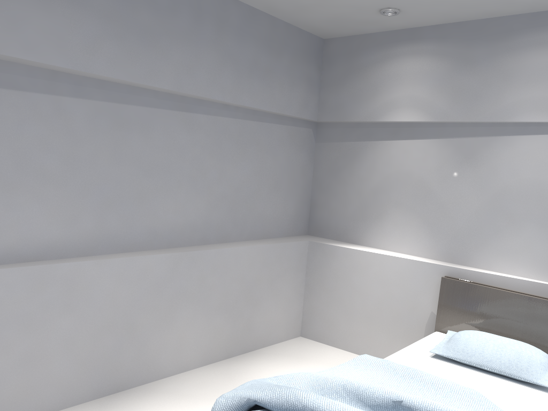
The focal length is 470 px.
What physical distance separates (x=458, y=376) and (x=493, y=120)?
1.84 metres

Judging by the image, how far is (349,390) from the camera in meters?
2.25

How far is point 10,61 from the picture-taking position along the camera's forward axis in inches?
99.2

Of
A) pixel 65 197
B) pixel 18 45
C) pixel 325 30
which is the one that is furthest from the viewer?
pixel 325 30

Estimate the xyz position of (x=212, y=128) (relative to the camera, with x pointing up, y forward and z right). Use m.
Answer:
(0.59, 3.62, -0.47)

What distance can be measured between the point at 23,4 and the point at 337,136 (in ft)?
9.12

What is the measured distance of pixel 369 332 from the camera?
4004mm

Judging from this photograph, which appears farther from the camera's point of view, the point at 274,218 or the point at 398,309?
the point at 274,218

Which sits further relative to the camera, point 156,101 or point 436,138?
point 436,138

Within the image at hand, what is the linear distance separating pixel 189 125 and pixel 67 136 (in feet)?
2.96

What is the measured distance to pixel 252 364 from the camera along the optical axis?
370 cm

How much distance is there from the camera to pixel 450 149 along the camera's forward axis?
3.73 m

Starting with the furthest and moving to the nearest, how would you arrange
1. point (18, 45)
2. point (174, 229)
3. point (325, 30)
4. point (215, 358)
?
point (325, 30), point (215, 358), point (174, 229), point (18, 45)

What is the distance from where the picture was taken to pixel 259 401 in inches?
81.4

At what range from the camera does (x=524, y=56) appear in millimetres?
3319

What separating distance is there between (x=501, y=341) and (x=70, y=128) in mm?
2923

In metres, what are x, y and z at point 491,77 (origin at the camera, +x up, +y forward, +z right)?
(0.94, 3.46, 1.58)

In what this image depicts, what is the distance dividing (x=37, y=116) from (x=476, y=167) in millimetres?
3019

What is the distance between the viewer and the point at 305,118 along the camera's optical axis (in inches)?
169

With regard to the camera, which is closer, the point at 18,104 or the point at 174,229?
the point at 18,104

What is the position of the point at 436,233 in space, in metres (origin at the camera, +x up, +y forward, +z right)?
(-0.23, 3.81, 1.31)

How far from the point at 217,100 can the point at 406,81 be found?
1.56m

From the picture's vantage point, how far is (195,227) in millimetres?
3599
